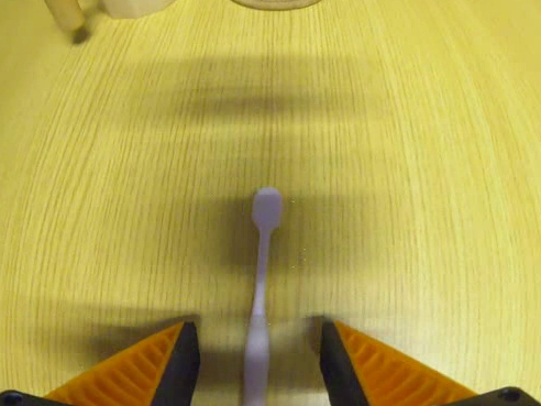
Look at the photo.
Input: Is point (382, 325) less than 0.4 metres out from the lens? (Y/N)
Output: Y
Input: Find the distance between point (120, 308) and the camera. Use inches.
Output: 7 inches from the camera.
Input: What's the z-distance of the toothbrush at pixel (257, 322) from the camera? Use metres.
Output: Looks like 0.16 metres.
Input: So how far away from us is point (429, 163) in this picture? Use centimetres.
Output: Somewhere near 20 centimetres.
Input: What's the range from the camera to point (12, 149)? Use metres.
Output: That's 0.21 metres.
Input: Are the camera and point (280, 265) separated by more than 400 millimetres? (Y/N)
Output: N
